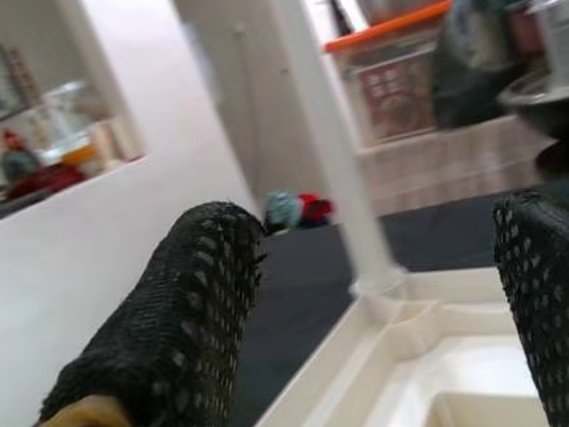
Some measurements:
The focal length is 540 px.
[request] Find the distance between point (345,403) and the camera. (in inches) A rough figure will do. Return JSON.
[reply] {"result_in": 15}
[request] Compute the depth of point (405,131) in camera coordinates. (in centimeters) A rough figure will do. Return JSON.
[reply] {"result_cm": 110}
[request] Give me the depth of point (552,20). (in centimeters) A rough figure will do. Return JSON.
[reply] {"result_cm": 72}
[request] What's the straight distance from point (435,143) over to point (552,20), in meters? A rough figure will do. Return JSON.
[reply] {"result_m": 0.38}
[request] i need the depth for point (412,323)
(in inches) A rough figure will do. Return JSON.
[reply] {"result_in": 17}
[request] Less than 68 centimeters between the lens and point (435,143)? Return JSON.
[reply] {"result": false}
